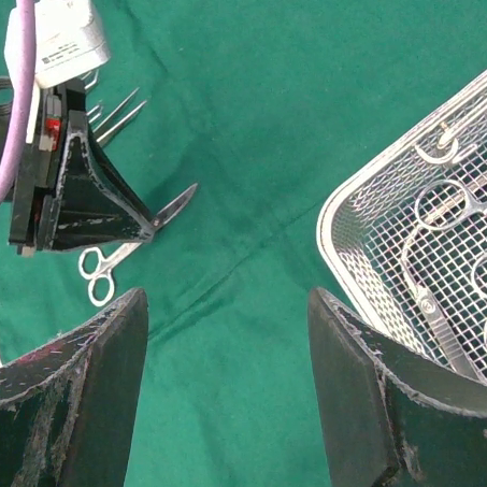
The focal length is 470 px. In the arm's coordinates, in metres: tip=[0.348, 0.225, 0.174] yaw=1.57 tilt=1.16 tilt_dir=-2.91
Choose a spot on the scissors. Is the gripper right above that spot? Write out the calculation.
Scissors: pixel (101, 274)
Going straight down, the gripper lands at: (349, 321)
Error right in the picture ≈ -0.209 m
Error up in the picture ≈ 0.044 m
Picture right, in the arm's axes = (cos(yaw), sin(yaw)) = (cos(1.57), sin(1.57)) = (0.001, 1.000)
Picture up, in the arm's axes = (-sin(yaw), cos(yaw)) = (-1.000, 0.001)
Move = error right × picture right + error up × picture up = -0.209 × (0.001, 1.000) + 0.044 × (-1.000, 0.001) = (-0.044, -0.209) m
New position = tip + move = (0.348, 0.225) + (-0.044, -0.209) = (0.304, 0.016) m
Distance to move = √((-0.044)² + (-0.209)²) = 0.214 m
Lined up (within 0.02 m)? 0.214 ≥ 0.02, so no
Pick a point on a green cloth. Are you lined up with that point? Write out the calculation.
Green cloth: pixel (288, 68)
Going straight down, the gripper lands at: (349, 321)
Error right in the picture ≈ -0.034 m
Error up in the picture ≈ 0.182 m
Picture right, in the arm's axes = (cos(yaw), sin(yaw)) = (cos(1.57), sin(1.57)) = (0.001, 1.000)
Picture up, in the arm's axes = (-sin(yaw), cos(yaw)) = (-1.000, 0.001)
Move = error right × picture right + error up × picture up = -0.034 × (0.001, 1.000) + 0.182 × (-1.000, 0.001) = (-0.182, -0.034) m
New position = tip + move = (0.348, 0.225) + (-0.182, -0.034) = (0.166, 0.191) m
Distance to move = √((-0.182)² + (-0.034)²) = 0.185 m
Lined up (within 0.02 m)? 0.185 ≥ 0.02, so no
